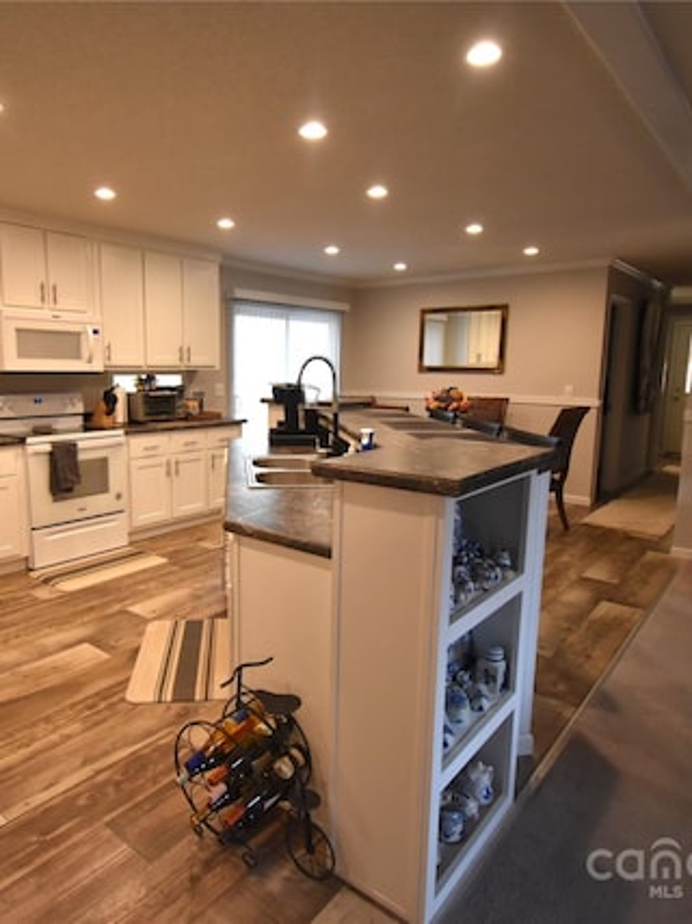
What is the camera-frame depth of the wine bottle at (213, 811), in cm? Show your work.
Edge pixels: (192, 809), (241, 810)
True size across the line of sight: about 14.3 cm
Size in pixels = sqrt((241 - 192)^2 + (810 - 809)^2) = 49 px
Focal length: about 610 px
Depth = focal length * true size / size in pixels = 610 * 14.3 / 49 = 178.0 cm
